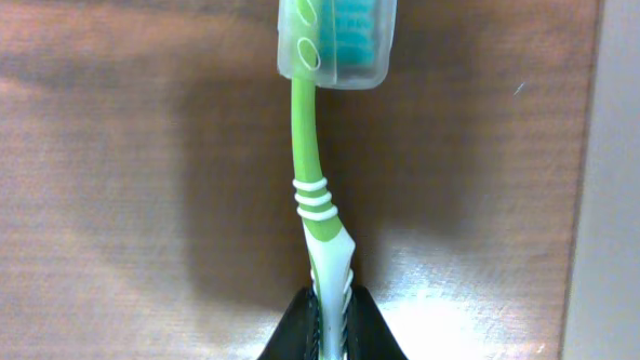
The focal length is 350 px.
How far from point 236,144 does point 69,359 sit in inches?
3.25

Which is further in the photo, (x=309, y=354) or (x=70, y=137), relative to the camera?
(x=70, y=137)

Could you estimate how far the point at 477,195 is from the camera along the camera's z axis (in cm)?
9.1

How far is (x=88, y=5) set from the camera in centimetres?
8.4

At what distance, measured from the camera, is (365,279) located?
0.315ft

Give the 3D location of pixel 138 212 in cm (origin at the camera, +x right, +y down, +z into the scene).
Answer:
(-4.8, 0.9, 9.4)

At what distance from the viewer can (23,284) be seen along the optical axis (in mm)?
99

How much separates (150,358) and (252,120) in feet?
0.25

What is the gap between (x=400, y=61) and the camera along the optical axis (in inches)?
3.32

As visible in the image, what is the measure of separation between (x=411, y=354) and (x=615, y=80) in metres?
0.09

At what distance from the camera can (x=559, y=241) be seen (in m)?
0.09

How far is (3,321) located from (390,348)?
112 millimetres

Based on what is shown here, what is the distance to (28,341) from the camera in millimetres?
102

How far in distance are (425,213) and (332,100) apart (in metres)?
0.04

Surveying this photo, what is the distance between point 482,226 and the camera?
0.09 m

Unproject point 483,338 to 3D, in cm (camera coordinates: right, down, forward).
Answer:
(4.7, 4.6, 9.9)

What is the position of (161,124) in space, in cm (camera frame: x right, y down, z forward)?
(-4.0, -1.4, 8.9)

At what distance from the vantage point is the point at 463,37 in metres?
0.08

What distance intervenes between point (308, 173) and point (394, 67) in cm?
3.3

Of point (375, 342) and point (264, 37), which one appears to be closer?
point (375, 342)

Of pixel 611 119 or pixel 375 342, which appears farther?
pixel 611 119
